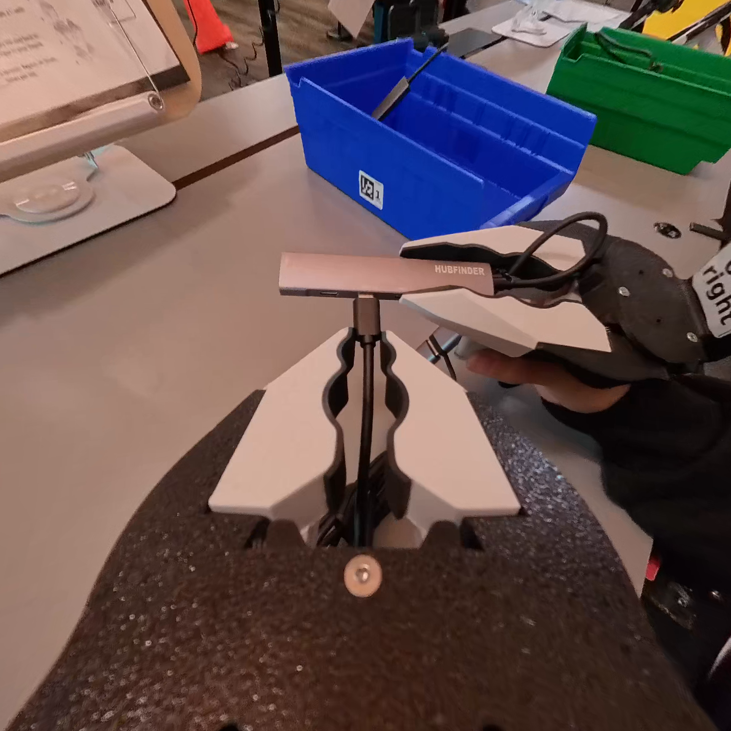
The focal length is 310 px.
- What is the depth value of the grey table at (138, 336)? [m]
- 0.274 meters
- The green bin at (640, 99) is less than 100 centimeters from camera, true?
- Yes
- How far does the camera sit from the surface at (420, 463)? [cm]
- 7.4 centimeters
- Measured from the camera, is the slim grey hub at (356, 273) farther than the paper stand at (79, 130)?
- No
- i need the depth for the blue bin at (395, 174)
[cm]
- 31.6 centimeters
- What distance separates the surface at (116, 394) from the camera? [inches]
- 9.6 inches
